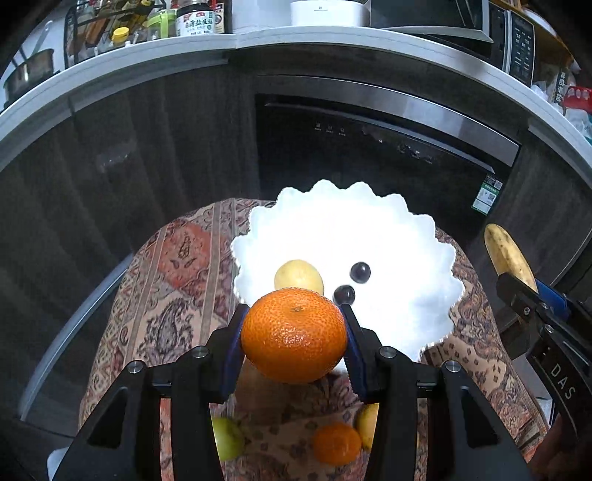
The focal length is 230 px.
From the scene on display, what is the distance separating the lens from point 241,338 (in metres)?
0.091

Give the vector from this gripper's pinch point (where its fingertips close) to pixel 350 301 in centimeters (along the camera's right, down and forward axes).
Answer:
(6.8, 2.5, 12.9)

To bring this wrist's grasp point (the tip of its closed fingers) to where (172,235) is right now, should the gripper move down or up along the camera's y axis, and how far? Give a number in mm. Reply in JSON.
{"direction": "up", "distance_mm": 62}

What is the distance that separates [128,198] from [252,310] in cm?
40.9

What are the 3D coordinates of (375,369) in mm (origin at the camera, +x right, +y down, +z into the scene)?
(29, 42, 69)

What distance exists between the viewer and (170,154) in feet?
1.280

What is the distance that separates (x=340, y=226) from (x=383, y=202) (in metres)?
0.080

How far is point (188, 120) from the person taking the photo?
38.7cm

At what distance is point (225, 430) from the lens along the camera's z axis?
14.7cm

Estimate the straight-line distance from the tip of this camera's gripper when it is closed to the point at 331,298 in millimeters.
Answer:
159

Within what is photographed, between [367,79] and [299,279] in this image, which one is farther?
[367,79]

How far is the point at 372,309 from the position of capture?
0.886ft

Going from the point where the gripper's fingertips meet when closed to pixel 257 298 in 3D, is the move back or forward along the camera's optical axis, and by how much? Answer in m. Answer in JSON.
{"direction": "forward", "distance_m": 0.106}

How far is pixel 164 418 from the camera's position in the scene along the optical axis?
0.169 meters

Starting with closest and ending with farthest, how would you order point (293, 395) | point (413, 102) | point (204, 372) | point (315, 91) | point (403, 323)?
1. point (204, 372)
2. point (293, 395)
3. point (403, 323)
4. point (413, 102)
5. point (315, 91)

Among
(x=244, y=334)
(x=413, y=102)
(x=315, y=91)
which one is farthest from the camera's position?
(x=315, y=91)

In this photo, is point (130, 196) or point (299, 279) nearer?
point (299, 279)

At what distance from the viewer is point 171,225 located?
38.1cm

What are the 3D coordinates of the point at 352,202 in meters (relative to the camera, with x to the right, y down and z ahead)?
(0.094, -0.077, 0.348)

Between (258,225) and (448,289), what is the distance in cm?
25.9

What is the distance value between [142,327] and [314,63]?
0.548m

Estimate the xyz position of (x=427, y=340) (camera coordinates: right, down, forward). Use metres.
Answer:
(0.136, 0.091, 0.189)

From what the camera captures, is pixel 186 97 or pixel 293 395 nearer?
pixel 293 395

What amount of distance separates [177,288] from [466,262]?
18.72 inches

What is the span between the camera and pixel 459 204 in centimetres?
38.3

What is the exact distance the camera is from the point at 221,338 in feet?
0.279

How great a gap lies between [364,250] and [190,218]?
31.1cm
